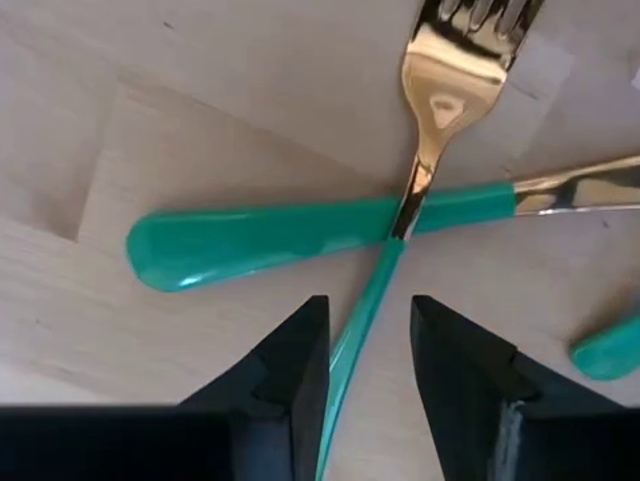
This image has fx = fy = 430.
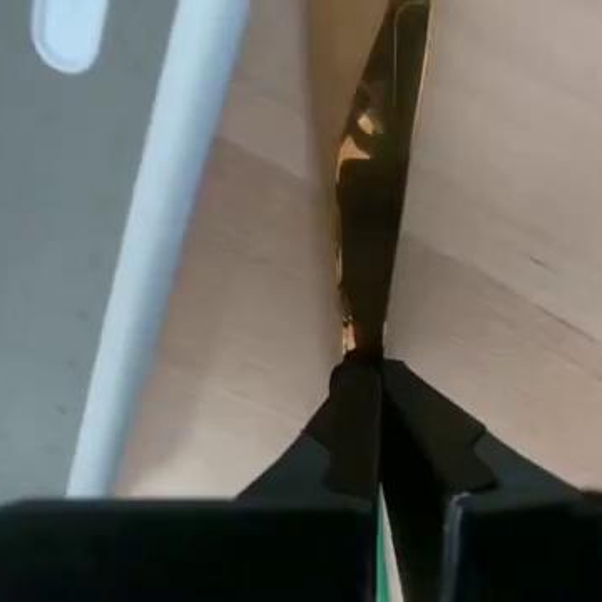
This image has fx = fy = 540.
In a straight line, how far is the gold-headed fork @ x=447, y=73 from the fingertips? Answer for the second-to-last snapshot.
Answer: 2.5 inches
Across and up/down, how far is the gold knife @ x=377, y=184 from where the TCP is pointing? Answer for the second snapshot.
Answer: 0.1 inches to the left; 1.6 inches up
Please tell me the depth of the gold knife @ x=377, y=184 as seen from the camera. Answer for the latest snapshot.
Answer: 3.9 inches
